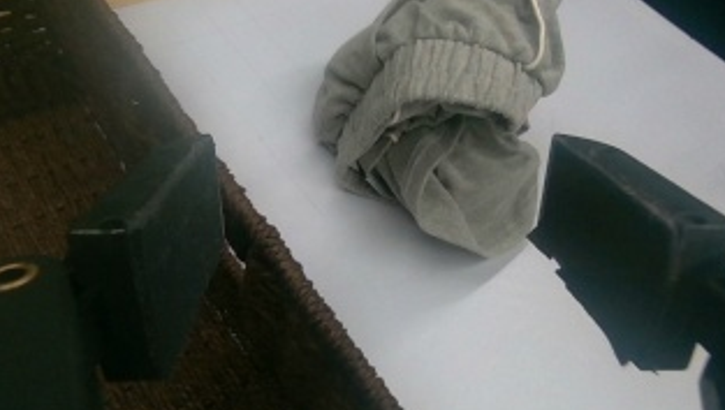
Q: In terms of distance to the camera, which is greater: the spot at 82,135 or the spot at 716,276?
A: The spot at 82,135.
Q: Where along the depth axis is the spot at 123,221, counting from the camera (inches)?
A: Approximately 3 inches.
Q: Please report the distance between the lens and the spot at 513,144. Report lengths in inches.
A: Approximately 11 inches.
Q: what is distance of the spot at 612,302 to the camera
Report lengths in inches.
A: Approximately 4 inches.
